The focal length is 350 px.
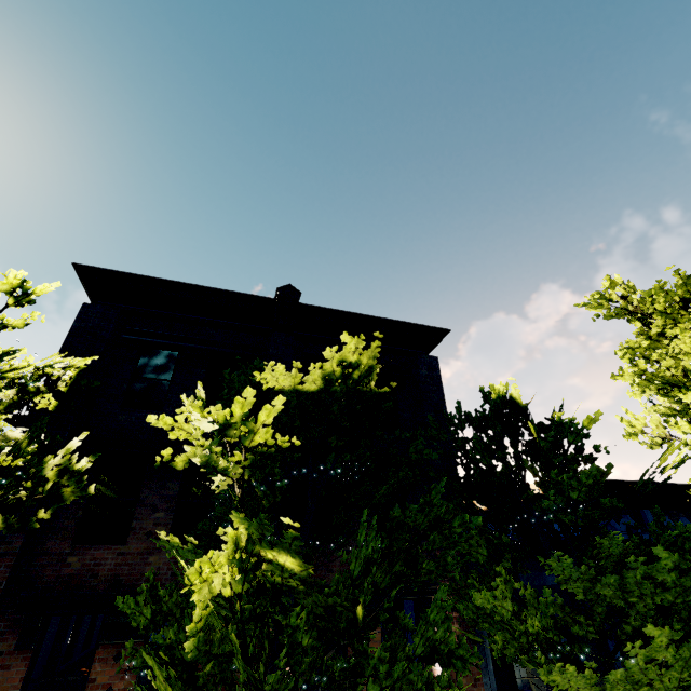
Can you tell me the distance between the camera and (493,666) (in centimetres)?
855

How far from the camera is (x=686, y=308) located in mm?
11672

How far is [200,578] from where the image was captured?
335 centimetres

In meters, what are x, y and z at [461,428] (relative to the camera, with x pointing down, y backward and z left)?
(1.97, -8.24, -2.77)

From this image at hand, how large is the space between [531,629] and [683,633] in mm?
2214

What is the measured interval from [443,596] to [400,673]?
3.08 ft

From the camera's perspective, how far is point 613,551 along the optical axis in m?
5.44

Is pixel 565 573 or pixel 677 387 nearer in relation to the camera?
pixel 565 573

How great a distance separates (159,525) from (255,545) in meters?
5.37

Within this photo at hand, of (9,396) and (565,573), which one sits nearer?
(565,573)

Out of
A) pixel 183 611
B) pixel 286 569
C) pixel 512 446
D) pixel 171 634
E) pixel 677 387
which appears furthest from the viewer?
pixel 677 387

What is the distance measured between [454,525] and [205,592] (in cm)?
304

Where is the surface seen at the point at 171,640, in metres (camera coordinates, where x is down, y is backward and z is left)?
(4.18, -4.89, 2.47)

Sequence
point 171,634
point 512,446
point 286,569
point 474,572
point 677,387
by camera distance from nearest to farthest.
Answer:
1. point 286,569
2. point 171,634
3. point 474,572
4. point 512,446
5. point 677,387

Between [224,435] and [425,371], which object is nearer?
[224,435]

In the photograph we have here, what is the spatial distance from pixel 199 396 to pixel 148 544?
4.78 metres

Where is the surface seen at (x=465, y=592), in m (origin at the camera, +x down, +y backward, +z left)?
(5.27, -7.38, -2.57)

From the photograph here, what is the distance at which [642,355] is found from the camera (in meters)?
12.4

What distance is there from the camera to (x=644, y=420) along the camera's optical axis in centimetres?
1497

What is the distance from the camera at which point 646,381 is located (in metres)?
12.1

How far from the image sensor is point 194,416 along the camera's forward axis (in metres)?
4.06

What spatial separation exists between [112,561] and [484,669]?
9.01 metres

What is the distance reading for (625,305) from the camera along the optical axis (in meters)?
13.3
